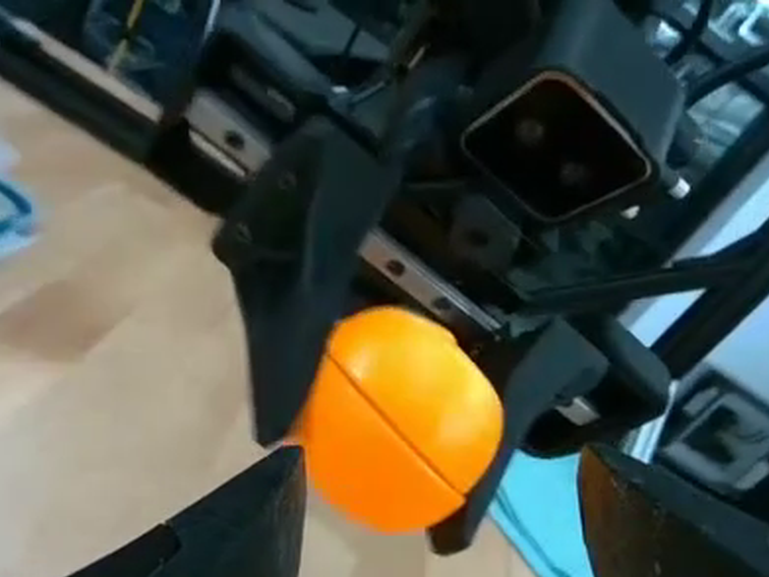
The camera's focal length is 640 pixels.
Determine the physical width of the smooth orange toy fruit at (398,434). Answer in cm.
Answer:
4.6 cm
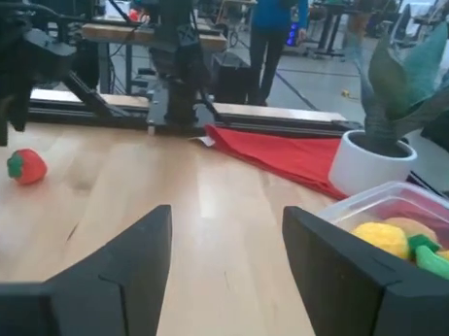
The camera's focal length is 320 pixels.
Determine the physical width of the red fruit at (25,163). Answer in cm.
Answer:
4.5 cm
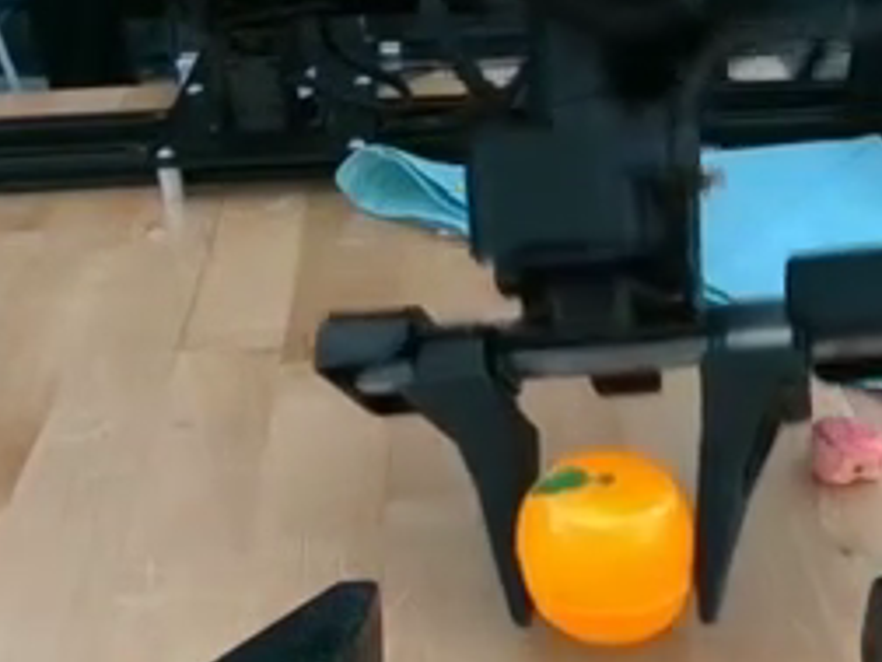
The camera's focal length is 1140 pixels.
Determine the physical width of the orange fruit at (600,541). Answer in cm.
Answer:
4.9 cm
